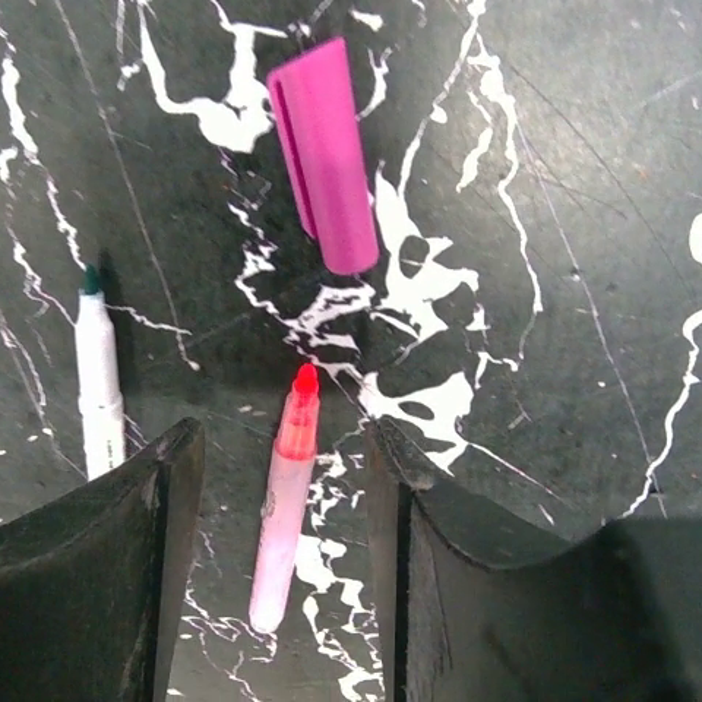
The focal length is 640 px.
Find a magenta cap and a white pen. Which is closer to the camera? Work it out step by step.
Magenta cap: pixel (310, 81), depth ≈ 10.5 cm
White pen: pixel (95, 329), depth ≈ 14.1 cm
Compare the depths: 10.5 < 14.1
Closer: magenta cap
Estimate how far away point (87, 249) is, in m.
0.14
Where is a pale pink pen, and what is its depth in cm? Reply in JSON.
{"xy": [293, 457], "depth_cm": 16.3}
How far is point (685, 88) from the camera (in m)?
0.11
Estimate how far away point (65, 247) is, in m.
0.14
